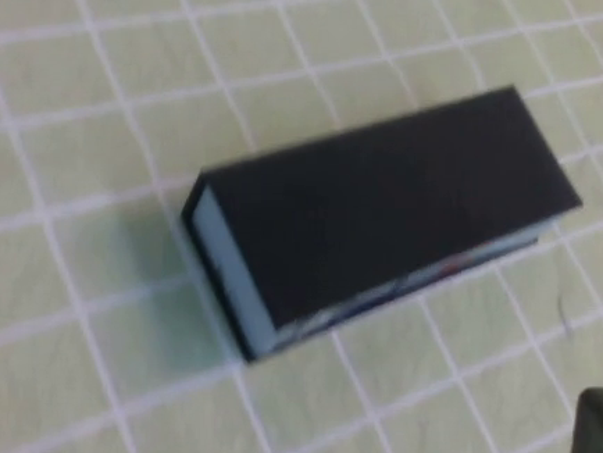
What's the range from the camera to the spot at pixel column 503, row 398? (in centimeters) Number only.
35.8

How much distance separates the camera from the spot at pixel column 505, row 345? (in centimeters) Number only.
37.2

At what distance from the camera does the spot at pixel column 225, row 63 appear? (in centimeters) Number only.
39.1

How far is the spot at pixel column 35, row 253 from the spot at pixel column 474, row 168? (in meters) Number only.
0.187

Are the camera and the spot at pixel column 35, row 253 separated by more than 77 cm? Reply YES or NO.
NO.

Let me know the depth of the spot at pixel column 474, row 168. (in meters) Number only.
0.367

